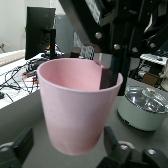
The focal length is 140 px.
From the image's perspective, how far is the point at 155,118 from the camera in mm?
657

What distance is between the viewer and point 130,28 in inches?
5.28

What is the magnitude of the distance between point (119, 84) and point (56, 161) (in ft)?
1.582

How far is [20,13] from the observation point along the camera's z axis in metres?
2.296

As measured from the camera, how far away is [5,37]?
2234 mm

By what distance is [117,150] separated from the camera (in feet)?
0.342

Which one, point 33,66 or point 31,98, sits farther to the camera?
point 33,66

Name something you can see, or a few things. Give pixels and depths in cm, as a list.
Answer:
- cup (76, 111): 11.4 cm

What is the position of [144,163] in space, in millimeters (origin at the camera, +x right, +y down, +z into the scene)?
(44, 57, 99)

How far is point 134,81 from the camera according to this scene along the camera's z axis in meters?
1.250

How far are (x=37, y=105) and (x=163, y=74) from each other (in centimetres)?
186.9

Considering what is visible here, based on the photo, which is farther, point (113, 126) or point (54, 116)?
point (113, 126)

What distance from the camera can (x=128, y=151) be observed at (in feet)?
0.341

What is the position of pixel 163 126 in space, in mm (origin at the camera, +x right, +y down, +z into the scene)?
(447, 241, 777)

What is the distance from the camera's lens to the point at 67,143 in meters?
0.139

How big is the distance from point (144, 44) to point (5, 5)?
259.0 cm

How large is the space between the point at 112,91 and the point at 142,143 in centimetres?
64.3

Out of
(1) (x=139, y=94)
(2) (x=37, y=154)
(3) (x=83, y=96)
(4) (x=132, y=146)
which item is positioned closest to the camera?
(3) (x=83, y=96)
